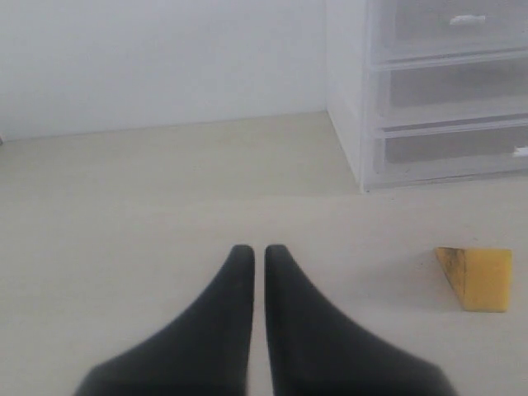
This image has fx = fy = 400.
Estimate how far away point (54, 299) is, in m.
0.378
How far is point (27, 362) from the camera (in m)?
0.322
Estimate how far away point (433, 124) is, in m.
0.438
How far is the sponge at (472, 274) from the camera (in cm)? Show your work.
Physical size: about 5.1 cm
Edge pixels: (471, 311), (473, 248)
Apparent size = sqrt((473 - 471)^2 + (311 - 248)^2) = 63 px
Depth = focal length * physical size / apparent size = 400 * 5.1 / 63 = 32.4 cm
